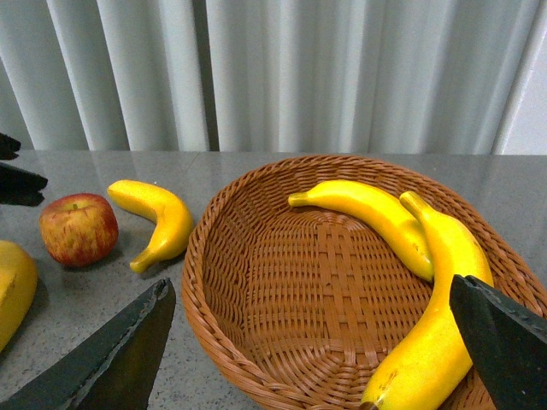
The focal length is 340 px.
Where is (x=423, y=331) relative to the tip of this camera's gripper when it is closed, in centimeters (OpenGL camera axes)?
(8.6, -5.4, -11.1)

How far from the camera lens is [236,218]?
0.351 metres

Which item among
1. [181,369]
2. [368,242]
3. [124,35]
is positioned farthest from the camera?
[124,35]

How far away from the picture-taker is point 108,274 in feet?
1.105

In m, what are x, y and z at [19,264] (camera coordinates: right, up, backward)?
(-0.227, -0.049, -0.300)

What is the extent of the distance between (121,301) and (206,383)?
0.120 metres

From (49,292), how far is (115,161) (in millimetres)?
337

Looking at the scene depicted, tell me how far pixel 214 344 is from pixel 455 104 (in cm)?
61.3

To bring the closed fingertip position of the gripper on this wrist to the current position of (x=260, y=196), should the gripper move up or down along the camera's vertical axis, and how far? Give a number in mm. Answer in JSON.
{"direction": "up", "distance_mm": 37}

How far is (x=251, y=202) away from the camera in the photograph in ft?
1.244

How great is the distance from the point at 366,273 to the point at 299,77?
1.273 feet

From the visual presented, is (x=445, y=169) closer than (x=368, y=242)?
No

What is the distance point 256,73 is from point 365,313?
48.0 centimetres

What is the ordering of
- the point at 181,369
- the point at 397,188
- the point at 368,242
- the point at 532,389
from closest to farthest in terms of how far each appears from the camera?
the point at 532,389 < the point at 181,369 < the point at 368,242 < the point at 397,188

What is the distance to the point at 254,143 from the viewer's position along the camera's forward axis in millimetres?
675

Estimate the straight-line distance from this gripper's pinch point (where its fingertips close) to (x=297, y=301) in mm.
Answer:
195

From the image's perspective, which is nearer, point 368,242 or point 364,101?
point 368,242

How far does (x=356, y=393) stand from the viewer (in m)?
0.218

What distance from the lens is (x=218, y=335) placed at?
19.1 centimetres

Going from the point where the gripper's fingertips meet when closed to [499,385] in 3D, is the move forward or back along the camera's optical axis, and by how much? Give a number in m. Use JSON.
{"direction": "back", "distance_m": 0.017}

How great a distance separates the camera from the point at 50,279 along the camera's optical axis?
13.02 inches

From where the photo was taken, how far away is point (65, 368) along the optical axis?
0.066m

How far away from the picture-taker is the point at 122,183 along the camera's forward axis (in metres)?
0.437

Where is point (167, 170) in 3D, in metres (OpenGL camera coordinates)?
(-0.177, 0.064, -0.563)

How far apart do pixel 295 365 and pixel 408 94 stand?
1.737 ft

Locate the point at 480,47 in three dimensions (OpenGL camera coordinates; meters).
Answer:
(0.341, 0.268, -0.557)
